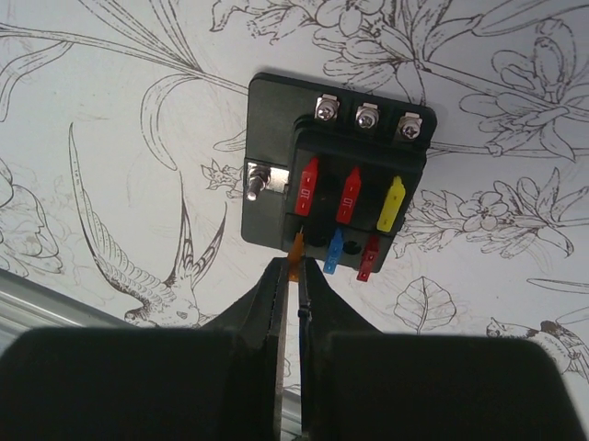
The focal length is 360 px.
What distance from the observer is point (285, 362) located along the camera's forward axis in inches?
10.53

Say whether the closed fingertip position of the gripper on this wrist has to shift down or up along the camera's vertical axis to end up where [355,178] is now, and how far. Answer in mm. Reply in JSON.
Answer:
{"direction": "up", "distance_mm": 33}

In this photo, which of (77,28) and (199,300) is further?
(199,300)

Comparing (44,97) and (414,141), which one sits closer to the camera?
(414,141)

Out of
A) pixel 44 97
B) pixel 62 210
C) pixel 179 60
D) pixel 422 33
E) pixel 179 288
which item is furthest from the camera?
pixel 179 288

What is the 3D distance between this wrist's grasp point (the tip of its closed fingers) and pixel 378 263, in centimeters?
4.1

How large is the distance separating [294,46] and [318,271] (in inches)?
3.12

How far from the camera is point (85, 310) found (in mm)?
279

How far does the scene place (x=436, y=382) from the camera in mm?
31

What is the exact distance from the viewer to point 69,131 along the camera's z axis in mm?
168

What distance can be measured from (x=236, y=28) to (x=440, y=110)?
7.8 centimetres

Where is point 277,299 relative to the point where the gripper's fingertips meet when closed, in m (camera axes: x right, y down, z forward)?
(0.000, 0.004, -0.046)

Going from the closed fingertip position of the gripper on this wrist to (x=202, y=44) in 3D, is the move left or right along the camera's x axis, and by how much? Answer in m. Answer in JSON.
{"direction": "left", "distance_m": 0.029}

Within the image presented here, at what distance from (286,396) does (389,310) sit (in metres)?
0.150

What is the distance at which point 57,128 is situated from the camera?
0.168 metres

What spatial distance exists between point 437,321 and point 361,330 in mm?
150

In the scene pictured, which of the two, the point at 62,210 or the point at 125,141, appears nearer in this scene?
the point at 125,141

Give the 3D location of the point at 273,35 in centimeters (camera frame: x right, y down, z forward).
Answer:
(-0.8, -6.5, 12.5)

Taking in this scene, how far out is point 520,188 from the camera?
0.145 meters

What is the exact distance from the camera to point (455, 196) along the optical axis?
0.153m

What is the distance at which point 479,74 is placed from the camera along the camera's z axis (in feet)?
0.398

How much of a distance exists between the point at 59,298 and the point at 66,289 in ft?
0.085

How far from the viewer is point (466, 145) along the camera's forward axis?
5.42 inches

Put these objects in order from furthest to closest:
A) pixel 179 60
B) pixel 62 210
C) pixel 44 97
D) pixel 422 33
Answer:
1. pixel 62 210
2. pixel 44 97
3. pixel 179 60
4. pixel 422 33

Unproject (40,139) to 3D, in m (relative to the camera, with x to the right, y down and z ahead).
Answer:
(-0.126, -0.041, 0.174)

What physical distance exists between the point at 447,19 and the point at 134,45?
0.367ft

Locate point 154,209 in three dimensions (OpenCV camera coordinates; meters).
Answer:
(-0.076, -0.007, 0.191)
